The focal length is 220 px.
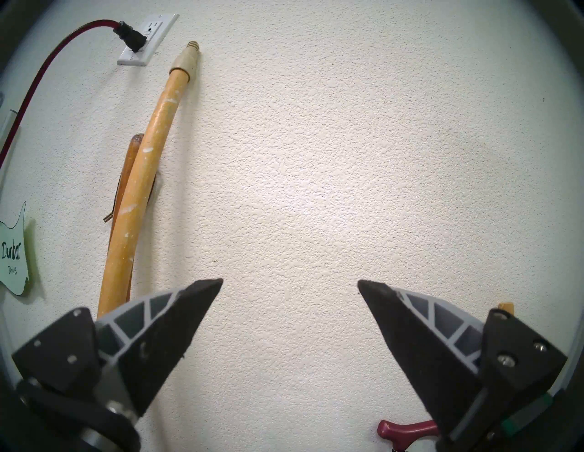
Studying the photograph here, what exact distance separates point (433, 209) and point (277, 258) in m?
0.206

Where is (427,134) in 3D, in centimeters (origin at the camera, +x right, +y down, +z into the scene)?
(18.3, -12.0, 27.4)

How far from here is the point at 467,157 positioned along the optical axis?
10.70 inches

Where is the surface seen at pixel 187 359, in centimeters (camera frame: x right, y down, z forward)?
(-13.1, 17.3, 26.1)

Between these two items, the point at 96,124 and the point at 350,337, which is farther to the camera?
the point at 96,124

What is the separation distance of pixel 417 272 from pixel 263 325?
201mm

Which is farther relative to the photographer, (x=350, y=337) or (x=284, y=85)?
(x=284, y=85)

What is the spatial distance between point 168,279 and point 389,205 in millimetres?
292

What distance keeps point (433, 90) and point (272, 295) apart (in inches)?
14.05

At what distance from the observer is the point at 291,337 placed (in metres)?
0.261

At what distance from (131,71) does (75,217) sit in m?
0.240

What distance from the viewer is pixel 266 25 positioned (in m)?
0.288

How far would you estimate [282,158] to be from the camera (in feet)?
0.901

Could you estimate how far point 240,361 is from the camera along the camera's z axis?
0.853 feet

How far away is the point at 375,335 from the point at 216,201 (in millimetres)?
257

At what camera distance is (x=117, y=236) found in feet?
0.606

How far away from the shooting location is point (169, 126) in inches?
9.21

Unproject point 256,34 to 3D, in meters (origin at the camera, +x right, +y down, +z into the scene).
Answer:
(-0.049, -0.279, 0.287)

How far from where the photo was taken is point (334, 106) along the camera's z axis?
10.95 inches

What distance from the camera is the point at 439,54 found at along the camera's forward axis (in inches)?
11.10
